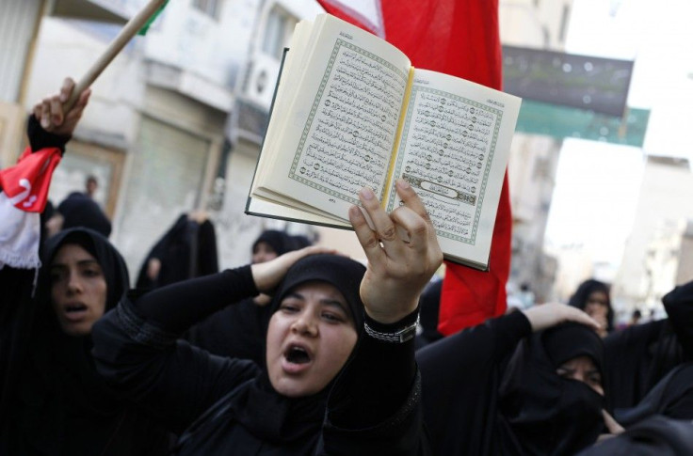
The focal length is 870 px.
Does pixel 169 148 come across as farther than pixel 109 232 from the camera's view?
Yes

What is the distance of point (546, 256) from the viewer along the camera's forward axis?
54844mm

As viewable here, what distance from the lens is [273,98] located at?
1.70m

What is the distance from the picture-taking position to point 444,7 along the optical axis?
103 inches

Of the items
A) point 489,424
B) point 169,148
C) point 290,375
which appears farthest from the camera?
point 169,148

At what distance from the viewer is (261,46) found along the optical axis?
1633 cm

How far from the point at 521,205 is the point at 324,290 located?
31.5 meters

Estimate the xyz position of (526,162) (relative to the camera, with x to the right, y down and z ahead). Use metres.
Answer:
(7.08, -2.59, 34.28)

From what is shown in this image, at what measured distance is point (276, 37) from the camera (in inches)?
664

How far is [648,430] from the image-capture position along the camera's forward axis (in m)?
1.12

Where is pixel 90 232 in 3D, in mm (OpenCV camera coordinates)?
(-971, 18, 3316)

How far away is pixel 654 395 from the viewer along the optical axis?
3178mm

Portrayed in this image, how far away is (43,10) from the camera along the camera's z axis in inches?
371

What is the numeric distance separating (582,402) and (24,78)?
8.13m

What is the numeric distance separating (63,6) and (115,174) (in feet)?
11.1

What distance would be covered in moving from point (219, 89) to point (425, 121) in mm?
13642

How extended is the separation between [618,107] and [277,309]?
8.38 meters

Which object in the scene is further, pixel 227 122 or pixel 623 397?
pixel 227 122

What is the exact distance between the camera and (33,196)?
9.48 ft

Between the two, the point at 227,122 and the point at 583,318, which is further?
the point at 227,122

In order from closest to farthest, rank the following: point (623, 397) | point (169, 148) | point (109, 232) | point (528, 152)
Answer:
1. point (623, 397)
2. point (109, 232)
3. point (169, 148)
4. point (528, 152)

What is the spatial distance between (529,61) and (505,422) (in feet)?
27.7

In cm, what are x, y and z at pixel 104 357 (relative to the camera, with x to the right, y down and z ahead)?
(-75, 40, 272)
